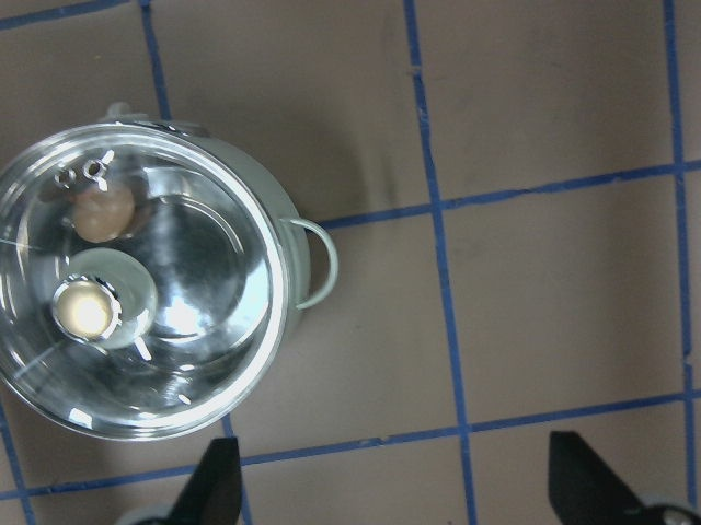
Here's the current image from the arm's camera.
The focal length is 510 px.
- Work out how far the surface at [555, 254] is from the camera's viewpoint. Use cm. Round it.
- About 50 cm.
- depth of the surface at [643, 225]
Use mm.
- About 494 mm.
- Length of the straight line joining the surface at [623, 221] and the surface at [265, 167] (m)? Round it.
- About 0.35 m.
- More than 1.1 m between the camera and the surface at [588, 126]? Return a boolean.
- False
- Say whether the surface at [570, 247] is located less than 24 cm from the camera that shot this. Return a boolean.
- False
